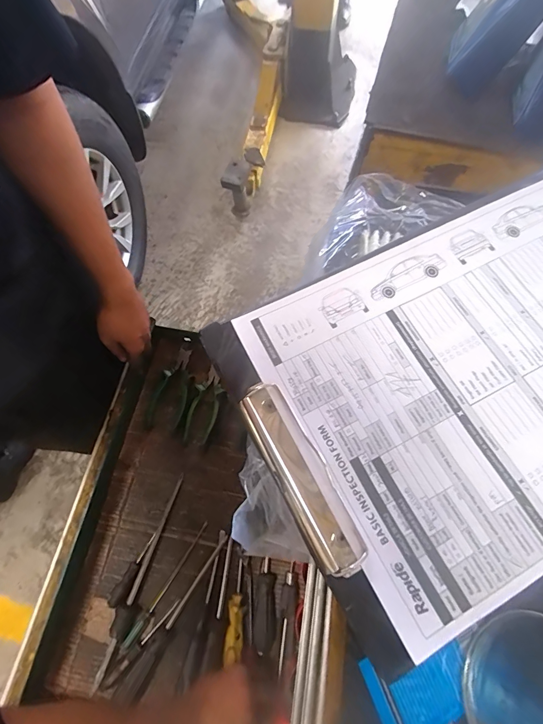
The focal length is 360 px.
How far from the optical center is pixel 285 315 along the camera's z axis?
249mm

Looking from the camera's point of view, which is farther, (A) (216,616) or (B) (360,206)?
(A) (216,616)

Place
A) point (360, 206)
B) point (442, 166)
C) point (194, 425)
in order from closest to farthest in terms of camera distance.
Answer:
point (360, 206) < point (442, 166) < point (194, 425)

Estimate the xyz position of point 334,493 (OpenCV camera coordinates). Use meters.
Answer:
(0.036, 0.076, 0.210)

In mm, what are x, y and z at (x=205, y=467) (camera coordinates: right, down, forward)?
(-113, 182, 626)

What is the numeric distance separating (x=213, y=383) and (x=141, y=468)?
193mm

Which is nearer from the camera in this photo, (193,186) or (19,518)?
(19,518)

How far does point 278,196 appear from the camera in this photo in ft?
5.774

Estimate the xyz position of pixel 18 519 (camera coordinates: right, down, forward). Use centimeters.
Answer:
(-82.8, 51.7, 118.9)

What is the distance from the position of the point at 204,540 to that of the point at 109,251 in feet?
1.481

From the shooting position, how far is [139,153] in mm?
1403

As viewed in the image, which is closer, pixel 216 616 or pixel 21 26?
pixel 216 616

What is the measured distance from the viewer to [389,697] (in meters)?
0.220

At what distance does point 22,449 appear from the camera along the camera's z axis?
1.230 meters

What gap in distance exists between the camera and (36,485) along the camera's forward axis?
121.6 centimetres

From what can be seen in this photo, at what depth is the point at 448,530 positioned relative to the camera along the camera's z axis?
0.669 ft

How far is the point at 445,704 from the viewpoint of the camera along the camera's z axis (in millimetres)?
223

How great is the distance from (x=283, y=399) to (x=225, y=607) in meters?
0.467

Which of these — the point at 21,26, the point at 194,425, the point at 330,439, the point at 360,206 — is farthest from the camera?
the point at 21,26

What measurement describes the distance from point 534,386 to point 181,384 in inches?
21.95

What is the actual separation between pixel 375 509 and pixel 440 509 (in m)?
0.037

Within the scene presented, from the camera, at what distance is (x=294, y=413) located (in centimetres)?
22.5

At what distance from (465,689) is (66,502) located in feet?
4.224
